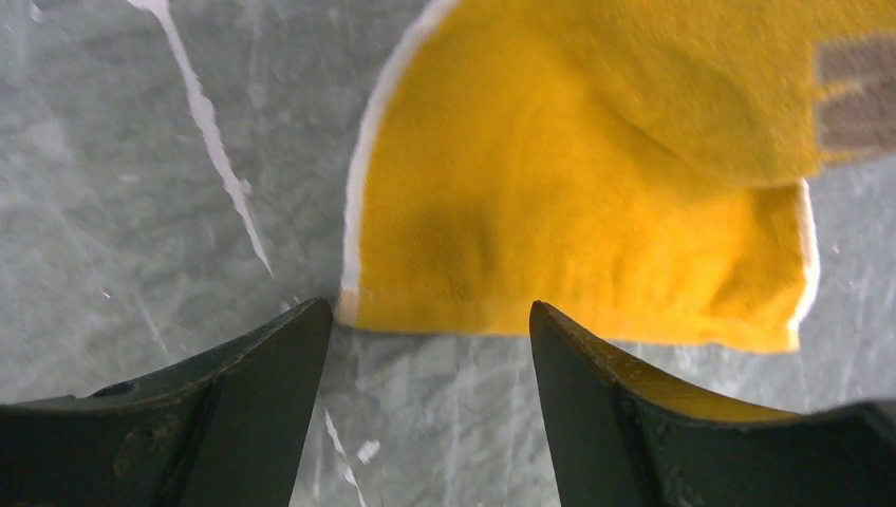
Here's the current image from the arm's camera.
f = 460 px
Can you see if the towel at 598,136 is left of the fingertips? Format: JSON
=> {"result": false}
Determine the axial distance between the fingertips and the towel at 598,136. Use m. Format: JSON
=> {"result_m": 0.083}
